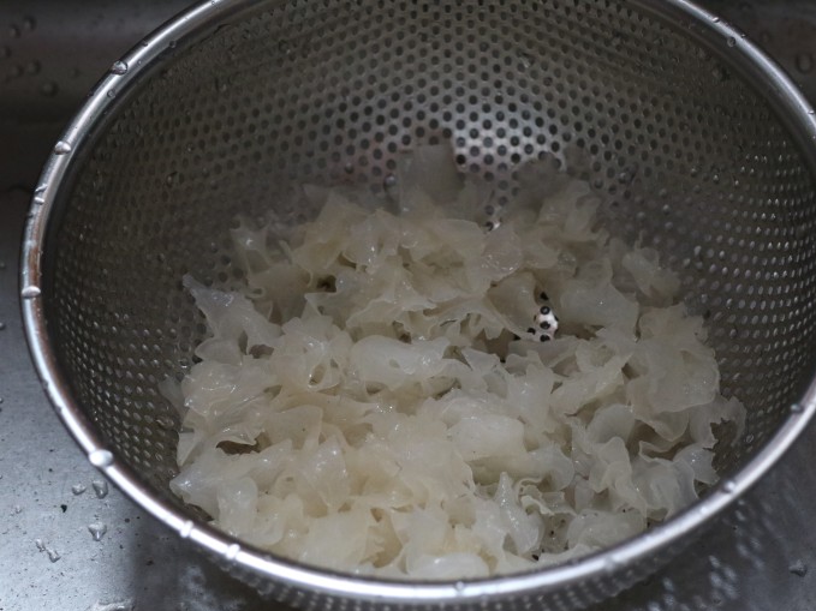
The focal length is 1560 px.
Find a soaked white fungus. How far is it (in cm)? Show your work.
Pixel: (446, 383)
Opposite edges: (172, 393), (715, 373)
Size in the image = sqrt((715 - 172)**2 + (393 - 373)**2) = 543 px
Physical size ~ 15.0 cm
Distance from the camera = focal length * physical size / size in the image = 1560 * 15.0 / 543 = 43.1 cm
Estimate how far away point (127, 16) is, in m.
0.50
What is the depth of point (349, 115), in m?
0.47
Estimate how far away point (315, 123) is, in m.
0.46
